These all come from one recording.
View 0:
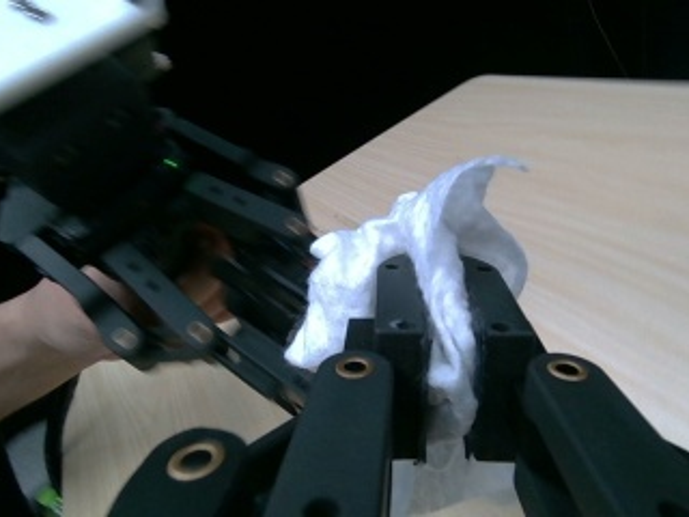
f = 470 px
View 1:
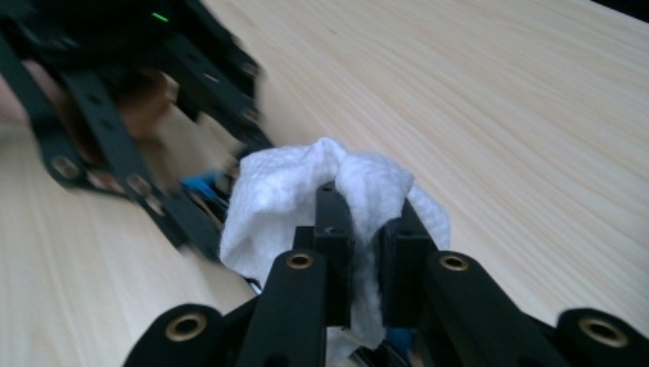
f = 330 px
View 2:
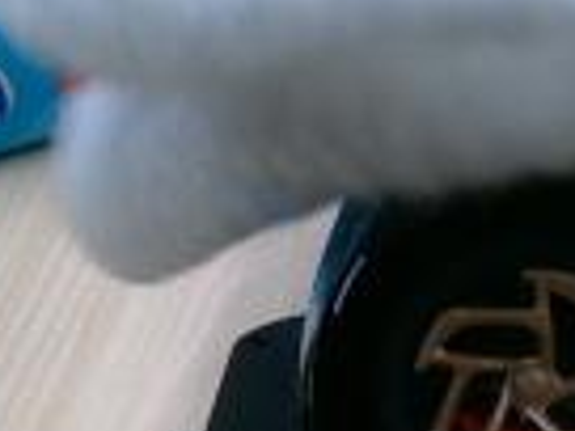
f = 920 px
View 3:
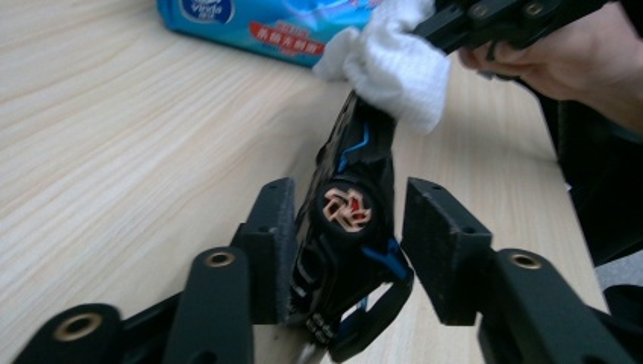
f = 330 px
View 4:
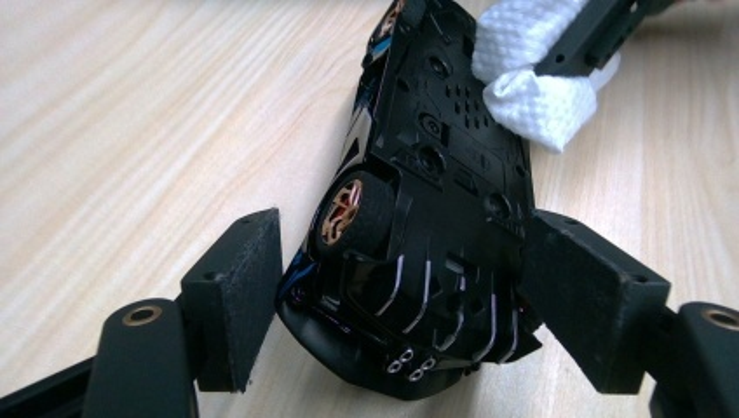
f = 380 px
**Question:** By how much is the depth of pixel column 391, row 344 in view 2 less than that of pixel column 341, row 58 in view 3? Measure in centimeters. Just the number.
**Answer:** 8.5

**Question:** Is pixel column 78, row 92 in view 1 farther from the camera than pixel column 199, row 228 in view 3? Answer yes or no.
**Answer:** No.

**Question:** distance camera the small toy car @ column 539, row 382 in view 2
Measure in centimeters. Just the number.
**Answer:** 7.7

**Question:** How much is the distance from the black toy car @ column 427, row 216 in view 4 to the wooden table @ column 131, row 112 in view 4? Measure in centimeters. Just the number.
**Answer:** 16.3

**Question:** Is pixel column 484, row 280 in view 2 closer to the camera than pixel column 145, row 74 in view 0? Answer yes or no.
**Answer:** Yes.

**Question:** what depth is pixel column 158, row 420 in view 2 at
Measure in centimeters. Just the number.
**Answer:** 21.4

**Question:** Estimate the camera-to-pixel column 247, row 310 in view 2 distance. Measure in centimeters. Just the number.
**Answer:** 22.9

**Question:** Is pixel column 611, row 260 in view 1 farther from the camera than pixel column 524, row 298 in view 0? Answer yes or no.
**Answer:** No.

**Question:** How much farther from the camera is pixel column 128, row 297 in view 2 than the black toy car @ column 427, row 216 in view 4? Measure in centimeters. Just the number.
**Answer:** 15.7

